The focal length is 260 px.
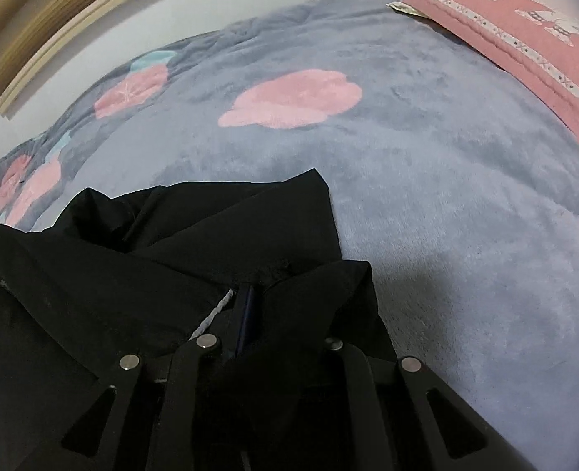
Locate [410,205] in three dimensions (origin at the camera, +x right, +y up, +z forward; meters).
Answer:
(0.079, 0.019, 0.155)

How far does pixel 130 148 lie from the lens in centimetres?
28.6

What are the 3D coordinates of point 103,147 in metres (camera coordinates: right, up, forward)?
(-0.304, 0.144, 0.323)

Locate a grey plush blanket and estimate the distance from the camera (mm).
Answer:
(423, 210), 150 mm

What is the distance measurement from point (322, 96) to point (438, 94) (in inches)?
5.14

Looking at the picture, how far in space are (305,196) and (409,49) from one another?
12.61 inches

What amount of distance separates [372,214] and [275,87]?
0.706 feet

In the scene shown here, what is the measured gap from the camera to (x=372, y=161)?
18.1 centimetres

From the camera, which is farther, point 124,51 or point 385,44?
point 124,51

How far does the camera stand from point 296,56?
0.316 metres

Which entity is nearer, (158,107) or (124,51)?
(158,107)

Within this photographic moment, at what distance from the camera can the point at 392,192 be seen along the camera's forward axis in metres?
0.163

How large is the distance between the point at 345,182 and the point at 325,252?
0.059 m

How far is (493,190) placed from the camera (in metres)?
0.144

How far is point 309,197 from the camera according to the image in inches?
6.60

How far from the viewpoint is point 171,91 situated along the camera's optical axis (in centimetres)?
36.4

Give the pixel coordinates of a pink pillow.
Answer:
(527, 30)

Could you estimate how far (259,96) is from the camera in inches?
10.73

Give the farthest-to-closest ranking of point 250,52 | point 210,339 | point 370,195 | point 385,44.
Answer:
point 250,52 → point 385,44 → point 370,195 → point 210,339
